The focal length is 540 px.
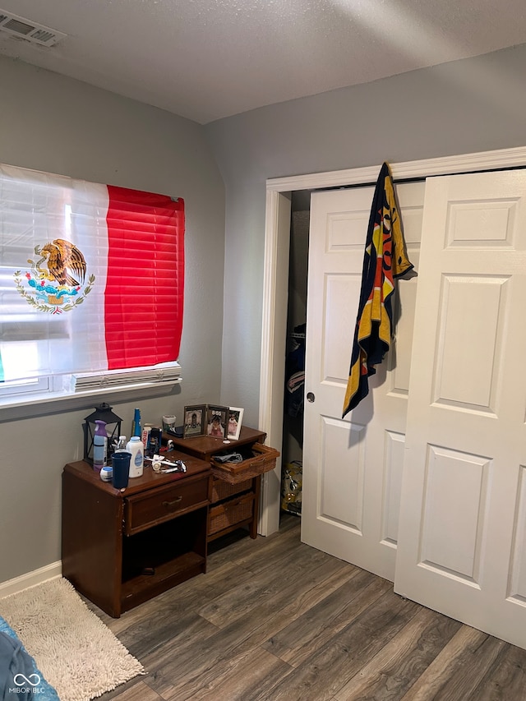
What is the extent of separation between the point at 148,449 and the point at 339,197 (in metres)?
1.65

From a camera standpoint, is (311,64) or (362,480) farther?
(362,480)

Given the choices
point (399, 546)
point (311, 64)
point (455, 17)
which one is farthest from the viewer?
point (399, 546)

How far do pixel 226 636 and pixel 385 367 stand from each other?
1.45 m

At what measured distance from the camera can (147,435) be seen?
9.18ft

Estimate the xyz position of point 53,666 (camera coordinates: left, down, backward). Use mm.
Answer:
(808, 1219, -2078)

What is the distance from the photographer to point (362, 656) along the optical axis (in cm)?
224

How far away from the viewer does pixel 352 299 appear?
284cm

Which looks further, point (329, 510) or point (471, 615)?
point (329, 510)

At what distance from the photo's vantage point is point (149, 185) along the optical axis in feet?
9.49

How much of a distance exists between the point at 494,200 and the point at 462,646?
191cm

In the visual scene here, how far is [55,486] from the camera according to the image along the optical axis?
2.62m

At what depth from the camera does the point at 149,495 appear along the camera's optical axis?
2434 millimetres

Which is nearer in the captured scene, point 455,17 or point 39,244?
point 455,17

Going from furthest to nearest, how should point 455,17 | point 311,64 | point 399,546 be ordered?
point 399,546, point 311,64, point 455,17

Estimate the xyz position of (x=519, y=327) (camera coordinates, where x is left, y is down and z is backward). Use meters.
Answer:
(-1.06, -0.10, -2.22)

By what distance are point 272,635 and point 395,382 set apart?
4.27 ft

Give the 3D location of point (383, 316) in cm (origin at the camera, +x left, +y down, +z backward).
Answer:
(-58, -16, -257)

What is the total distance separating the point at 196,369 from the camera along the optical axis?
129 inches

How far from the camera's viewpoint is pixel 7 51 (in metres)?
2.23

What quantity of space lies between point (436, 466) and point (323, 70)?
1.83 metres

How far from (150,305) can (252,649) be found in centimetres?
175

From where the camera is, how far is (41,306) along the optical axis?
2.48m
